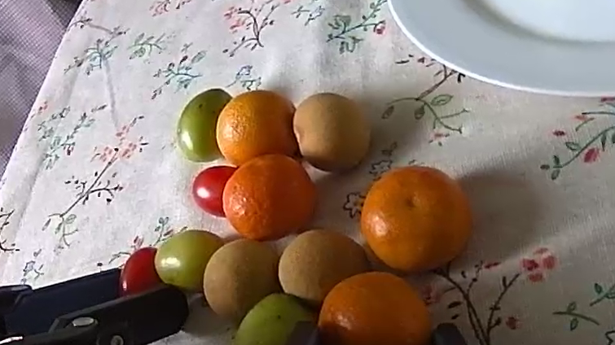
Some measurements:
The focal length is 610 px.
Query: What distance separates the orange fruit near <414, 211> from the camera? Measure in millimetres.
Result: ~175 millimetres
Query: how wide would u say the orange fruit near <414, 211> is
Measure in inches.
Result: ~1.3 inches
